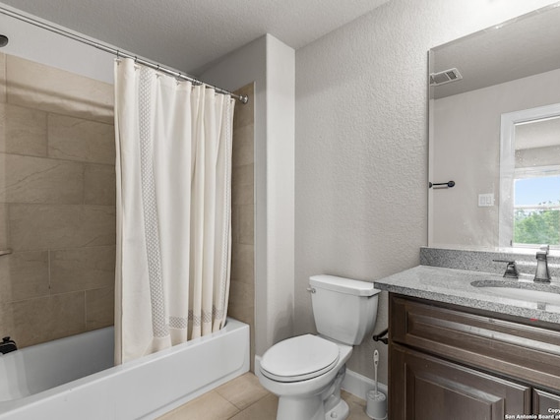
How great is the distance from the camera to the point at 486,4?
1485mm

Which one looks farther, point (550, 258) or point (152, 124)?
point (152, 124)

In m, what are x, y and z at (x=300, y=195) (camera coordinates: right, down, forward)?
(0.15, -0.11, 2.24)

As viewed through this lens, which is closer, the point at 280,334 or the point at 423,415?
the point at 423,415

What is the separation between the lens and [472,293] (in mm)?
1085

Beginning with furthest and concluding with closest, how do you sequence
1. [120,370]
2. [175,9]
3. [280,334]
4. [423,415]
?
[280,334]
[175,9]
[120,370]
[423,415]

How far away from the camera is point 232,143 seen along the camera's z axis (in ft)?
7.60

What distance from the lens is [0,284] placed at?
170cm

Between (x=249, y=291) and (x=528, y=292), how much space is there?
1.59m

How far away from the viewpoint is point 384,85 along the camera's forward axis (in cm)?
179

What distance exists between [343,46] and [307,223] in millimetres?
1214

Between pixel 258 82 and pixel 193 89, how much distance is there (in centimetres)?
47

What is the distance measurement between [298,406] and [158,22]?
7.90 feet

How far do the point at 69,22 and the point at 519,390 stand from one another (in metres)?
2.94

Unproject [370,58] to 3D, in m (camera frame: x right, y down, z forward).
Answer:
(0.55, -0.93, 1.85)

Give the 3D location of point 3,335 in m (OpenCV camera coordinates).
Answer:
(-1.60, 0.73, 1.71)

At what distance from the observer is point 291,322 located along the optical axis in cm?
228

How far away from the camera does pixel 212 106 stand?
79.3 inches

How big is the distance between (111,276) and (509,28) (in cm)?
277

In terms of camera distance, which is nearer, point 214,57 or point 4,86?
point 4,86

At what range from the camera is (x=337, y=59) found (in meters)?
2.01

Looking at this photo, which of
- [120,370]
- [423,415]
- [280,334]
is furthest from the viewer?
[280,334]

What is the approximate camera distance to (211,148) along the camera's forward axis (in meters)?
2.02
